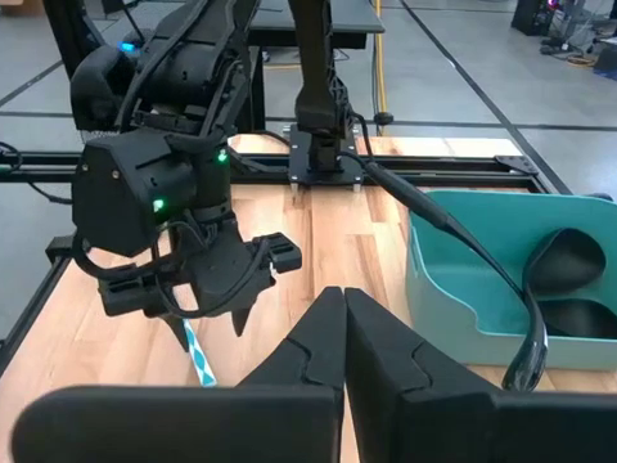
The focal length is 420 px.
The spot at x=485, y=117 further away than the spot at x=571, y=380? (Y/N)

Y

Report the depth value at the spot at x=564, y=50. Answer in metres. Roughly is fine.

4.4 metres from the camera.

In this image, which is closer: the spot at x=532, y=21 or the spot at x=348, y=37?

The closer one is the spot at x=348, y=37.

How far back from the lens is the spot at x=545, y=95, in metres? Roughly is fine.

It's roughly 3.4 metres from the lens.

